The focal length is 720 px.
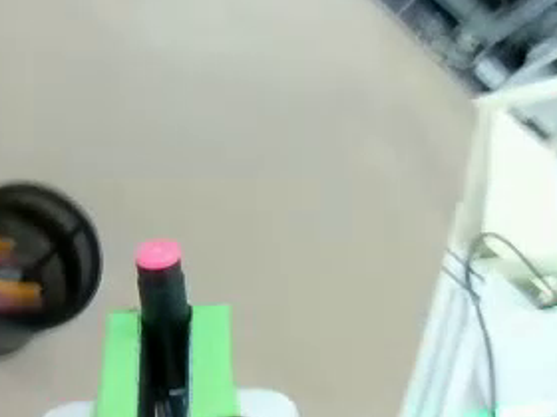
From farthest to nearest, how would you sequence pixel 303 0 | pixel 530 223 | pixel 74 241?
pixel 530 223 → pixel 303 0 → pixel 74 241

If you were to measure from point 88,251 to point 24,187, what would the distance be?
0.165 ft

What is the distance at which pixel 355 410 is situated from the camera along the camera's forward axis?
1.925 feet

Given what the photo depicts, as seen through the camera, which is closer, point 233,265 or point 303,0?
point 233,265

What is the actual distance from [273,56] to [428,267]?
0.25 metres

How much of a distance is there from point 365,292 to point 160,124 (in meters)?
0.23

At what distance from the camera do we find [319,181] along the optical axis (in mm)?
644

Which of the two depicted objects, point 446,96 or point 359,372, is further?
point 446,96

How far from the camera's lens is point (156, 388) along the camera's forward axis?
0.14 meters

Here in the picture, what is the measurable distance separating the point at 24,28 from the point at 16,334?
254 mm

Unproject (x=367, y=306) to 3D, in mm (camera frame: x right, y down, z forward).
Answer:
(79, 86, 631)

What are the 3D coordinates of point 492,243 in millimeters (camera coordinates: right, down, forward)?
(336, 56, 1103)

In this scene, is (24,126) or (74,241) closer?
(74,241)

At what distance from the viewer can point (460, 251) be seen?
3.217 feet

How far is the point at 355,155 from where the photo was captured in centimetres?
68.3

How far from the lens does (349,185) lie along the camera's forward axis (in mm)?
665

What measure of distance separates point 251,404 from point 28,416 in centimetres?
35.9

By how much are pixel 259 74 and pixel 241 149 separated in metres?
0.08

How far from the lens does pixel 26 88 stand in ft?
1.65

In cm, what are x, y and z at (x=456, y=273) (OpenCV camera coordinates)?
(23.4, 8.5, 92.9)

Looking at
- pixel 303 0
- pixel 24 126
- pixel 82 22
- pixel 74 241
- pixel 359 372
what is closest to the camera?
pixel 74 241

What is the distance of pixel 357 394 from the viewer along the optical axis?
0.59m

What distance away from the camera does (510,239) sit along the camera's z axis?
1149mm
